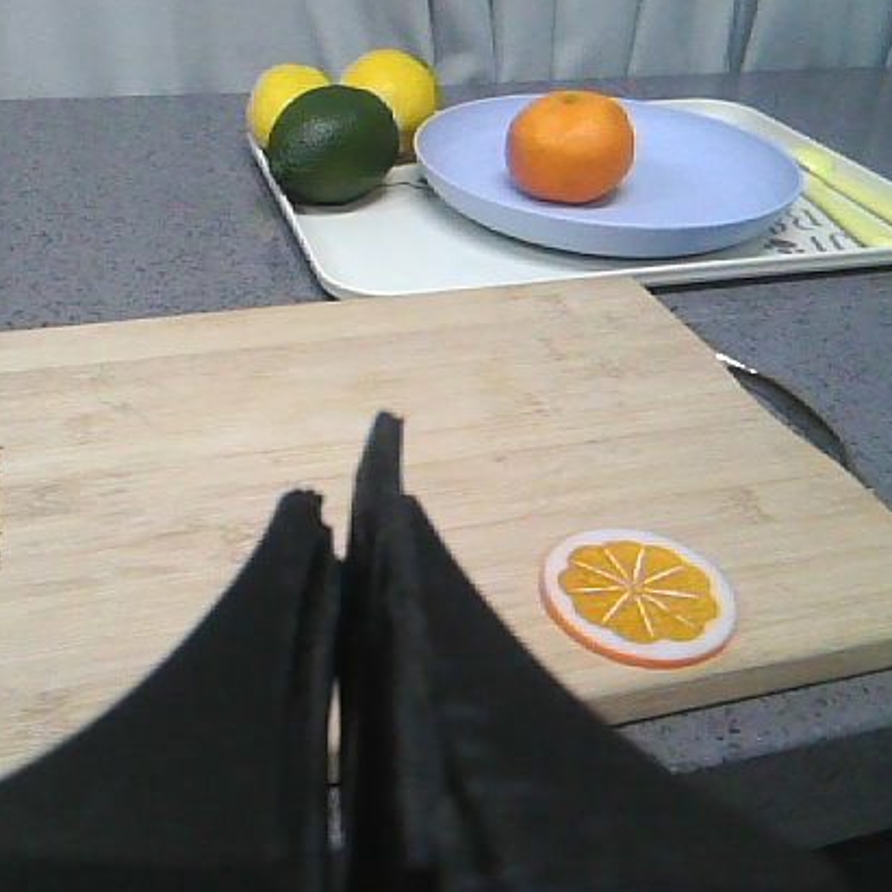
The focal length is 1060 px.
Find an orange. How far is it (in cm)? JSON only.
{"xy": [571, 137], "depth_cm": 59.6}
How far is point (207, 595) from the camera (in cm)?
32.5
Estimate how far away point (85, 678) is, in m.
0.29
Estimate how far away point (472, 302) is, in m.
0.50
